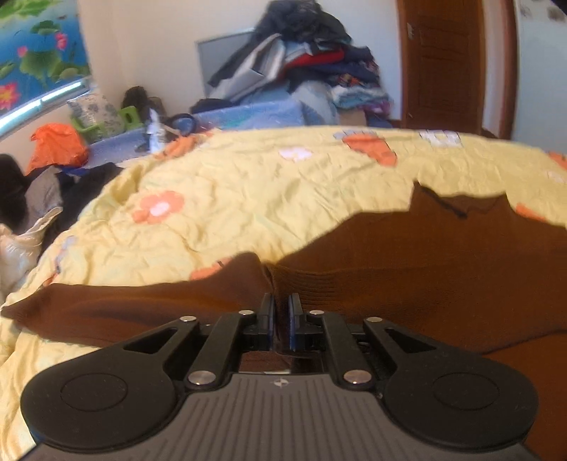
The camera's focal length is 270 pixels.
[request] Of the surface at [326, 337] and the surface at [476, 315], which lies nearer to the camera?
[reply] the surface at [326, 337]
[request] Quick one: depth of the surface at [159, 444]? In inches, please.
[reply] 1.4 in
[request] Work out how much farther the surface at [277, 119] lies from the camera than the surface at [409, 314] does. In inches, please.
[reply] 22.2 in
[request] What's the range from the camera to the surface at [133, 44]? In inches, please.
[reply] 71.9 in
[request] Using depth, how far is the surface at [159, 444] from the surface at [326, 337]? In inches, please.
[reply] 2.4 in
